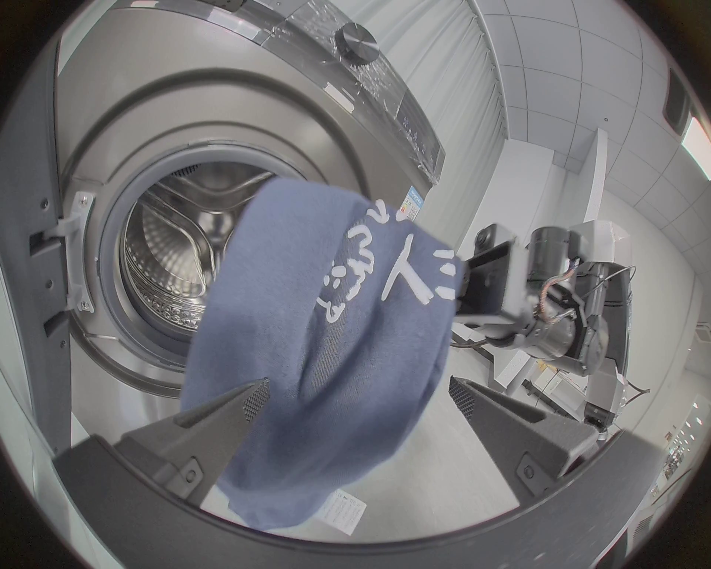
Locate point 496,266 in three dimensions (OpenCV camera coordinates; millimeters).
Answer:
(92, -11, 107)

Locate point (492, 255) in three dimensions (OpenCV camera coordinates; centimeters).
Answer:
(9.5, -2.0, 11.6)

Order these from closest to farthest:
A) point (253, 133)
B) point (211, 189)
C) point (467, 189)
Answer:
point (253, 133), point (211, 189), point (467, 189)

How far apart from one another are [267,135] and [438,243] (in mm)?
207

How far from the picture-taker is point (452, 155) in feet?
4.185

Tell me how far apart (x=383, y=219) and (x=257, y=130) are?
0.582 feet

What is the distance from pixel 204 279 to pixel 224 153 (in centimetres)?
43.0

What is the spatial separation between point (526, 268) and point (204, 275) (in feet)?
2.030

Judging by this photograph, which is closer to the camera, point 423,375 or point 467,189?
point 423,375

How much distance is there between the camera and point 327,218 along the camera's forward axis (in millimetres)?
101

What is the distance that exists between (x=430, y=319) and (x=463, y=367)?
1.903 m

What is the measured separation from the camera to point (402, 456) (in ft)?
1.778

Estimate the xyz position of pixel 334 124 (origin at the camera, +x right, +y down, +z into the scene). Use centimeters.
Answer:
(-2.5, -19.4, 19.2)

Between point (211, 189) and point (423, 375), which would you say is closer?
point (423, 375)

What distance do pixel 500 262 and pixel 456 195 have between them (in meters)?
1.900

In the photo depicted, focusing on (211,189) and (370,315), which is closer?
(370,315)

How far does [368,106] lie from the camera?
196 millimetres

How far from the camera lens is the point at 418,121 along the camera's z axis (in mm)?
259

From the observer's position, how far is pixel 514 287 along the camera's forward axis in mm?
94

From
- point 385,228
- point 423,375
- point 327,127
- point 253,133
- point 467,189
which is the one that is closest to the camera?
point 423,375

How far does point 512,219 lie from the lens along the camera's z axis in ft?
6.250

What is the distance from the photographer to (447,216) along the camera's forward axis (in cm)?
166.6

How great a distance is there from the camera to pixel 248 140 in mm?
155
